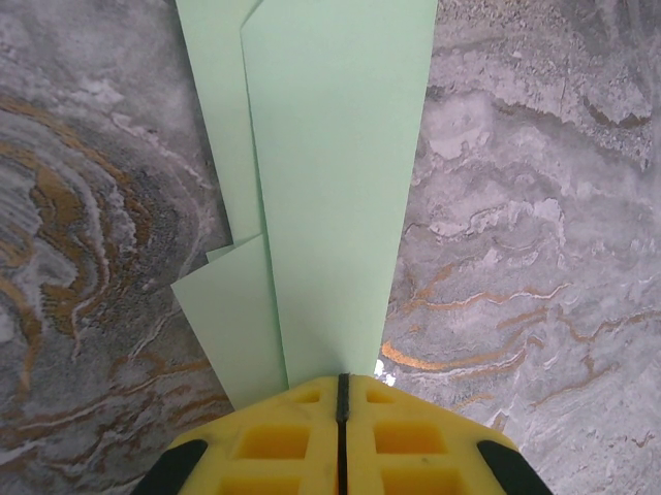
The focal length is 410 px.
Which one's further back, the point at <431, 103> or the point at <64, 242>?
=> the point at <431, 103>
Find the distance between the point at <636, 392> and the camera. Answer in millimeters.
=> 155 millimetres
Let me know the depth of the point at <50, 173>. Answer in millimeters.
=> 68 millimetres
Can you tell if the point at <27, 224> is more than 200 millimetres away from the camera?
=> no
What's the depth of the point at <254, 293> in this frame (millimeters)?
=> 81 millimetres
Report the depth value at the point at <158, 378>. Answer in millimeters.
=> 77 millimetres
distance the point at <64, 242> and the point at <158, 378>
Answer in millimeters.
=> 30 millimetres
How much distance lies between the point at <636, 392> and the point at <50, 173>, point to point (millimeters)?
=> 199 millimetres
